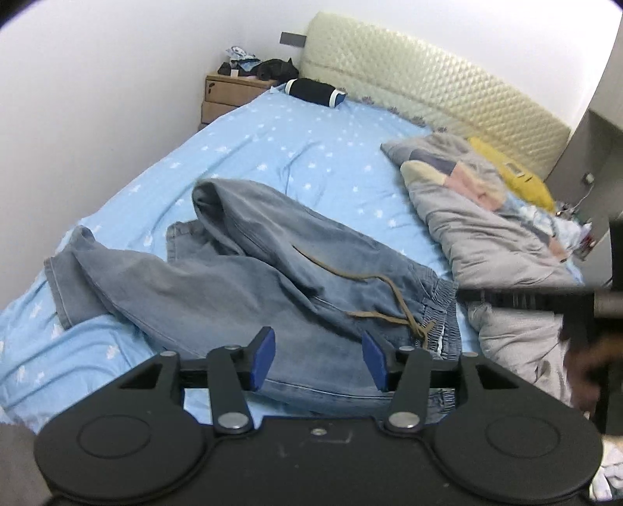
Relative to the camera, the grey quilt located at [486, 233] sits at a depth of 644 mm.
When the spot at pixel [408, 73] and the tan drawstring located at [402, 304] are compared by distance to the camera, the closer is the tan drawstring located at [402, 304].
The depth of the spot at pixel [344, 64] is 1360 mm.
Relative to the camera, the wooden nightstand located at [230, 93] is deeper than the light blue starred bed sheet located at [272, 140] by 428 mm.
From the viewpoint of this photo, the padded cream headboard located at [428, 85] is 1304 mm away.
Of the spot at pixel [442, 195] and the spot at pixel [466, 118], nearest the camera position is the spot at pixel [442, 195].
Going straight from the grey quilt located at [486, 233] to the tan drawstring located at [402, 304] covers 342 mm.
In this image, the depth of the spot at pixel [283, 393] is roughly 371 mm.
